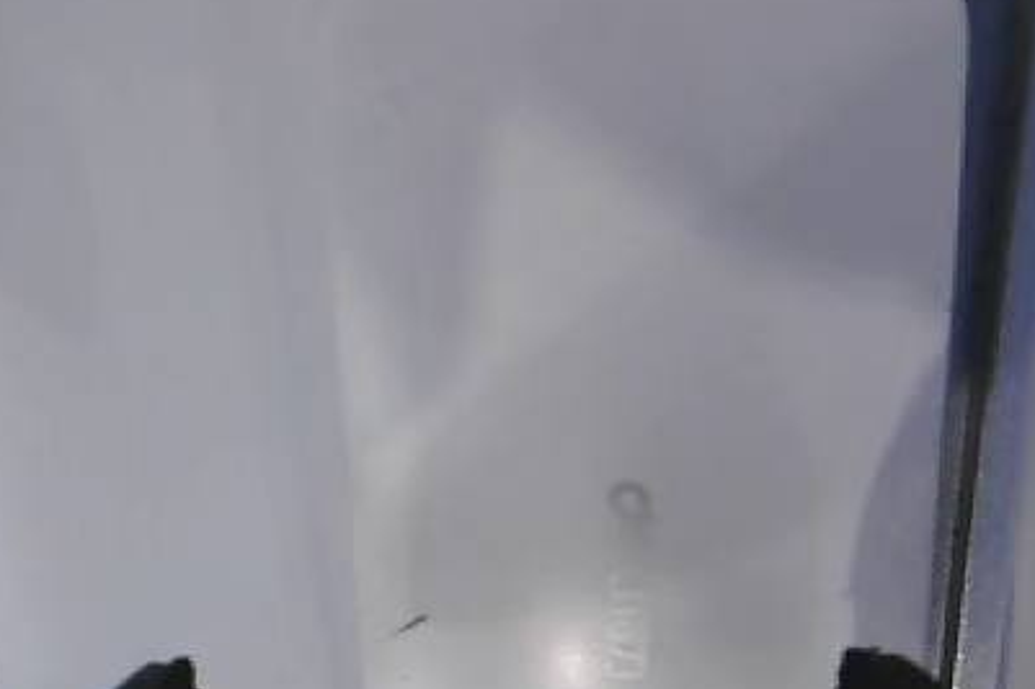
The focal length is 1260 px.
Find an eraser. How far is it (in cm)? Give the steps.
Pixel: (636, 470)
Edge pixels: (352, 460), (881, 460)
Span in the image = 881 - 352 = 529 px
Physical span ~ 5.7 cm
Depth = focal length * physical span / span in the image = 1260 * 5.7 / 529 = 13.6 cm
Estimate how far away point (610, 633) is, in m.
0.141
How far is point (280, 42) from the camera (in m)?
0.158
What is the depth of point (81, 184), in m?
0.168
